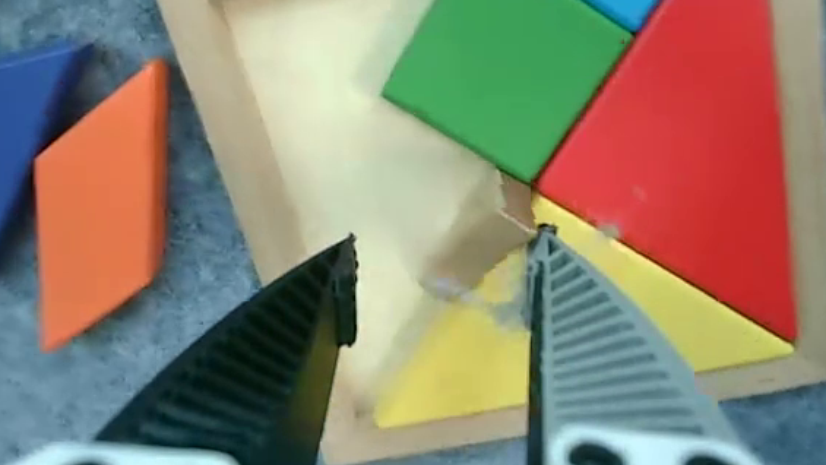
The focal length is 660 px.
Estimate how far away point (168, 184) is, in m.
0.15
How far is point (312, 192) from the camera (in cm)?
14.2
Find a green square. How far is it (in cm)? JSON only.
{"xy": [508, 59], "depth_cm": 12.4}
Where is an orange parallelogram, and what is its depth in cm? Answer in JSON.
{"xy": [101, 198], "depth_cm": 13.8}
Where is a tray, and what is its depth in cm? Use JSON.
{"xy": [221, 89], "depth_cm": 13.4}
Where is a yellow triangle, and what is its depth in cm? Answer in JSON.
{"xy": [683, 323], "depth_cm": 13.9}
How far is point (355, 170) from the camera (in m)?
0.14
